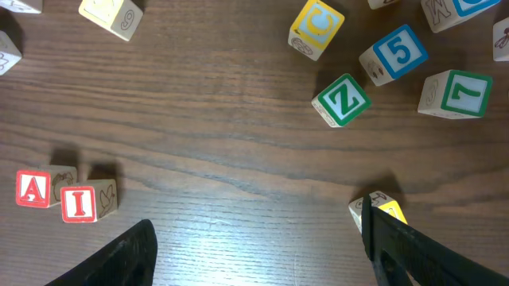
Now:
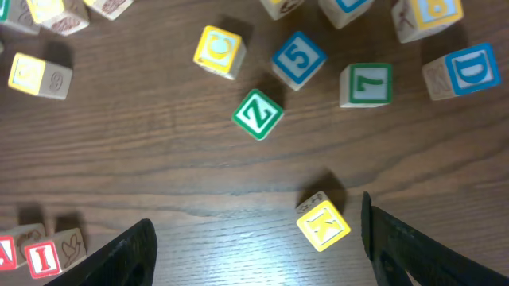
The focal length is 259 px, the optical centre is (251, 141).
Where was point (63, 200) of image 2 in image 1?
[103, 147]
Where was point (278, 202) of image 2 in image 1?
[333, 193]
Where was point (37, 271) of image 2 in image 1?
[70, 215]
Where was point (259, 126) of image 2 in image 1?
[343, 113]
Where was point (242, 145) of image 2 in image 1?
[309, 129]
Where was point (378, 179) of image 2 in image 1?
[437, 191]
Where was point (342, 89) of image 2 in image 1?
[425, 94]
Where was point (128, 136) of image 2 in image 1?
[190, 94]
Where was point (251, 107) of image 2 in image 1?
[339, 92]
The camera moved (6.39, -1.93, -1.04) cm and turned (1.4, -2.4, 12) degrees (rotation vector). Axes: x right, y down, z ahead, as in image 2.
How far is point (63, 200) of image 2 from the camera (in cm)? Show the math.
Same point in image 1: (103, 147)
Lens distortion: small
Without the rotation = (103, 147) rotated by (-1.4, 2.4, -12) degrees = (122, 182)
Disparity in x = 122 - 63 = 59 px
Pixels from centre = 122 - 251 = -129 px
Depth = (focal length * move right - pixels from centre * move ahead) / disparity = (259 * 6.39 - (-129) * (-1.04)) / 59 = (1655.01 - 134.16) / 59 = 1520.85 / 59 = 25.8 cm
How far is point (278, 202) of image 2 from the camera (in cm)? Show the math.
Same point in image 1: (333, 193)
Lens distortion: small
Without the rotation = (333, 193) rotated by (-1.4, 2.4, -12) degrees = (355, 181)
Disparity in x = 355 - 278 = 77 px
Pixels from centre = 355 - 251 = 104 px
Depth = (focal length * move right - pixels from centre * move ahead) / disparity = (259 * 6.39 - 104 * (-1.04)) / 77 = (1655.01 - (-108.16)) / 77 = 1763.17 / 77 = 22.9 cm
